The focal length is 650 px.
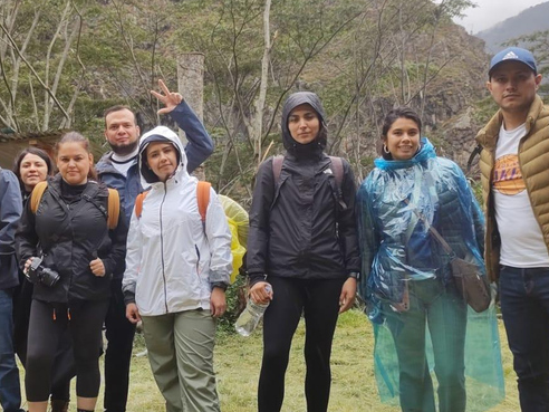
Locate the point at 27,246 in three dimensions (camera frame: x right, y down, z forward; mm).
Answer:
(-1241, 202, 3232)

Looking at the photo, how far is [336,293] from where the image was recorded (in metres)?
3.01

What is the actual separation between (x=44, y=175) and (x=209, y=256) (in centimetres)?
137

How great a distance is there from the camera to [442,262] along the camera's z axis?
3.00 m

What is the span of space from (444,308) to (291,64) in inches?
500

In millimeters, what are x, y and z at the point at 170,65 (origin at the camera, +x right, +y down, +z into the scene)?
(-2589, -3485, 16077)

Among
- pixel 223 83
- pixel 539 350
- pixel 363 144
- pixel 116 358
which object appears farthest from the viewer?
pixel 363 144

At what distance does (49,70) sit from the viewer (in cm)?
1481

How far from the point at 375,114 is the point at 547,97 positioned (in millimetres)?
7855

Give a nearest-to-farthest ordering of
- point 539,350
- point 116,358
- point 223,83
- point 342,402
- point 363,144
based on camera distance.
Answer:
point 539,350 → point 116,358 → point 342,402 → point 223,83 → point 363,144

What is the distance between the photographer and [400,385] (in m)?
3.06

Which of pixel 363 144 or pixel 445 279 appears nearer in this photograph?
pixel 445 279

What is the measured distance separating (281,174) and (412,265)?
0.74 m

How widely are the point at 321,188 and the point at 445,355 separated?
95 centimetres

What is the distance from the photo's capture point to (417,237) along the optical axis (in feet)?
9.82

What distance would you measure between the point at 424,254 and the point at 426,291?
0.17m

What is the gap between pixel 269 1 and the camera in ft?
37.0

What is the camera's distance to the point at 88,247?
126 inches

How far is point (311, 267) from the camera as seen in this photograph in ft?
9.71

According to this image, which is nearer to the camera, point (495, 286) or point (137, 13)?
point (495, 286)

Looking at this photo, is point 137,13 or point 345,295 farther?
point 137,13

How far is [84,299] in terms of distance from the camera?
3.20 meters

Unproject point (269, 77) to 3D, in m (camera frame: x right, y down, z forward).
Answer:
(-0.12, -3.00, 15.23)
